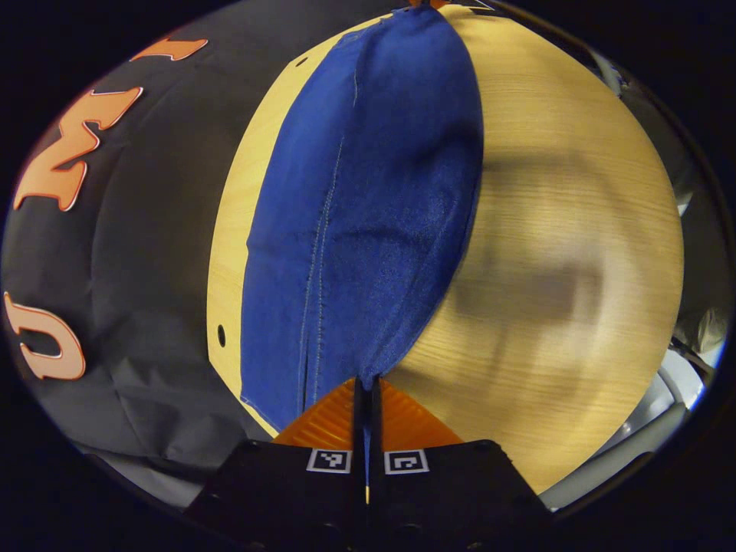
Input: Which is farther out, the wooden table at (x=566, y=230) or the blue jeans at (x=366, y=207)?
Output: The blue jeans.
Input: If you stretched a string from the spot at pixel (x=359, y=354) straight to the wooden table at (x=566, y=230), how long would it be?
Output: 17.6 centimetres.
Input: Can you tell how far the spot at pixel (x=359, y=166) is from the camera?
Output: 20.2 centimetres.
